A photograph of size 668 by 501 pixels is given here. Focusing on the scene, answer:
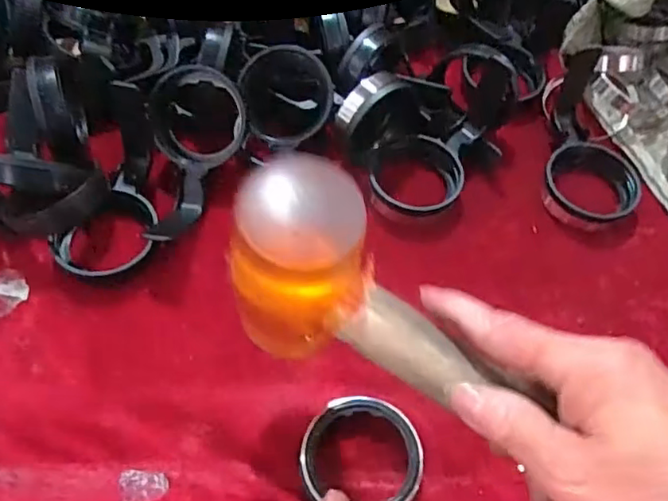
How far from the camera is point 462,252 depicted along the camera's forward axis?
0.46 m

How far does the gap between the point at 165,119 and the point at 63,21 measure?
10.7 centimetres

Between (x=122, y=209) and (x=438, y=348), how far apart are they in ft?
0.91

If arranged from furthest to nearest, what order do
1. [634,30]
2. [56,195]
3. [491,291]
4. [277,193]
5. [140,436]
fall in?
[634,30]
[491,291]
[56,195]
[140,436]
[277,193]

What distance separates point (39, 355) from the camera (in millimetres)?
393

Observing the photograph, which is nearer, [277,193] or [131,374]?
[277,193]

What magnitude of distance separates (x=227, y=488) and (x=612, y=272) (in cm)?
31.5

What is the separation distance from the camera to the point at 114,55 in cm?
46.8

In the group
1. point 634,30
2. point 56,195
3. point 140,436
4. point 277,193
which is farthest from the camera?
point 634,30

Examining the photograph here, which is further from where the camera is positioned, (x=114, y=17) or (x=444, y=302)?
(x=114, y=17)

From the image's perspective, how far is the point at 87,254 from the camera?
16.76 inches

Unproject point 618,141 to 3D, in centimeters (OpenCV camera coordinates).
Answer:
(24.1, -9.3, 50.9)

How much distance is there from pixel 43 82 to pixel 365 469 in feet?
1.06

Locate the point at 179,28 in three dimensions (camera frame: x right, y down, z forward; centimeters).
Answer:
(-12.4, -17.8, 48.1)

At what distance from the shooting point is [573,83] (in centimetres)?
47.3

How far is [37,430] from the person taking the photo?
0.37 meters

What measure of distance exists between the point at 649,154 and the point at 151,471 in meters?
0.46

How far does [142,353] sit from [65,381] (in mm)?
51

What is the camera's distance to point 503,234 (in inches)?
18.27

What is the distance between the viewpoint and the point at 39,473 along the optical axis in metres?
0.36

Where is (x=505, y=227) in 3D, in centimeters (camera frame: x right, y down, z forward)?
(13.3, -1.8, 46.8)

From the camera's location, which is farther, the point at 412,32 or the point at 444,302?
the point at 412,32

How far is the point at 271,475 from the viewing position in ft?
1.18
